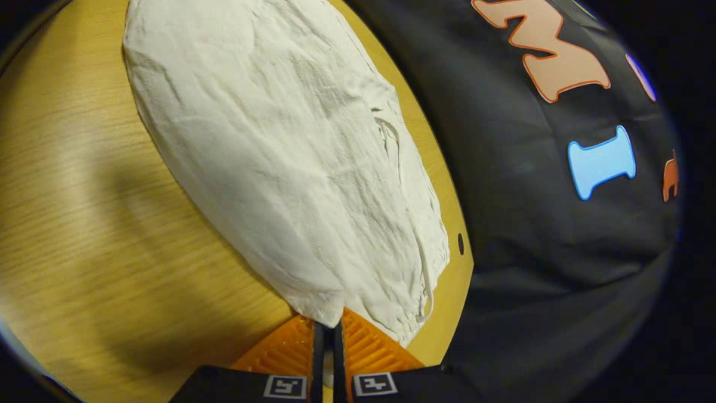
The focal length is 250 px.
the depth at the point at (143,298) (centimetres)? approx. 6.2cm
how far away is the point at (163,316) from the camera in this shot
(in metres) approx. 0.066m
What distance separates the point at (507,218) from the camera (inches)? approx. 23.9in
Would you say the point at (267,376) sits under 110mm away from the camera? yes
